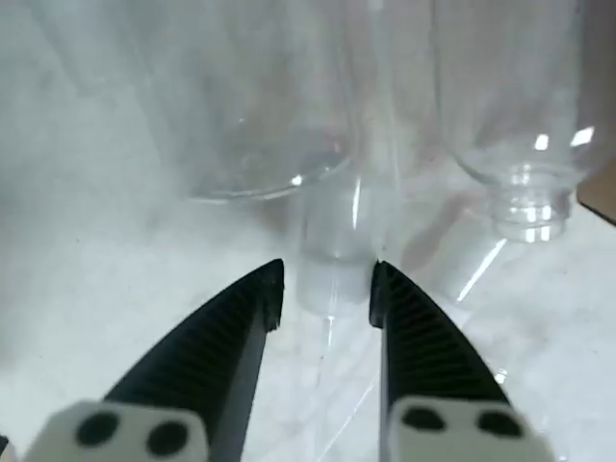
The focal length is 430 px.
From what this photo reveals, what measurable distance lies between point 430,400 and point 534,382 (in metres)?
0.140

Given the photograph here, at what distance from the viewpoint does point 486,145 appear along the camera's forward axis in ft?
0.457

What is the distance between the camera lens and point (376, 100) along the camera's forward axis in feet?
0.419

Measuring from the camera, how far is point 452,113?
13.3cm

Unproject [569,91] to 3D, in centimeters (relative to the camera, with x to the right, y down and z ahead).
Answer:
(7.9, -4.3, 13.5)

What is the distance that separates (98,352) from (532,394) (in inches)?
7.07

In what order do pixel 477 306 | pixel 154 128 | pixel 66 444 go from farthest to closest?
pixel 477 306 > pixel 154 128 > pixel 66 444

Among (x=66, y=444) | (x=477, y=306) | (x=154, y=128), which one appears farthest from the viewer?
(x=477, y=306)

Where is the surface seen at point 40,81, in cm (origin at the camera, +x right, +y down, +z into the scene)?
(-7.2, -3.9, 11.3)

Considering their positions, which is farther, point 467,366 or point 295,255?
point 295,255

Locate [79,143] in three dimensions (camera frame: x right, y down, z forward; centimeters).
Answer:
(-6.6, -2.4, 12.1)

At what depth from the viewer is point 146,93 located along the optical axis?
0.118 metres

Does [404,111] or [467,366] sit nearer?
[467,366]

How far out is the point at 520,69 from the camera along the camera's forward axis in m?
0.131

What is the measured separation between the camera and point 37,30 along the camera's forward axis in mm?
108

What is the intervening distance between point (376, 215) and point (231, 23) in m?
0.071

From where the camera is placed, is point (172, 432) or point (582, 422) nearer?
point (172, 432)

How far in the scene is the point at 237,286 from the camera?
0.401 ft

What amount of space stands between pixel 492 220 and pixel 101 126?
0.126 meters

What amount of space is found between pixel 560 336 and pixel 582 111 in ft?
0.308

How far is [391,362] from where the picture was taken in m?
0.091

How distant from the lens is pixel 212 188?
5.17 inches
